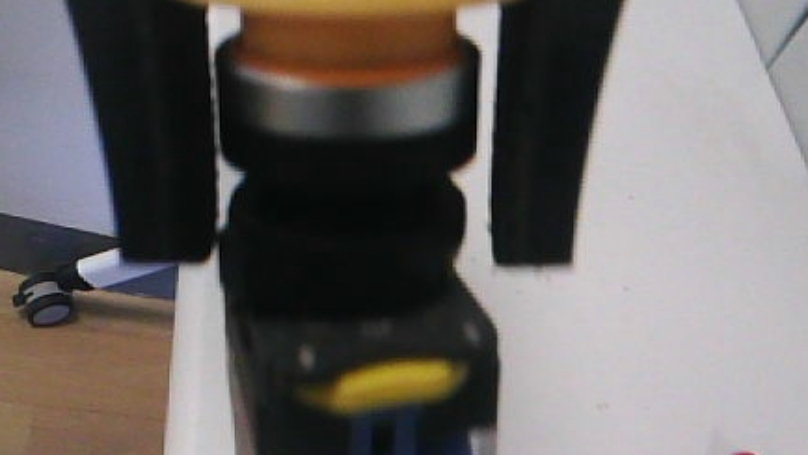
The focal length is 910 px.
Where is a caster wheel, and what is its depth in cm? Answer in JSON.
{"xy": [41, 299], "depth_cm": 121.6}
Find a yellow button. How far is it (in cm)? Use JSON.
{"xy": [397, 383], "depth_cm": 9.8}
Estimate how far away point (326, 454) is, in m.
0.103
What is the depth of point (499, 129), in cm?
10.1
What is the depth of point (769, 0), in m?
0.752
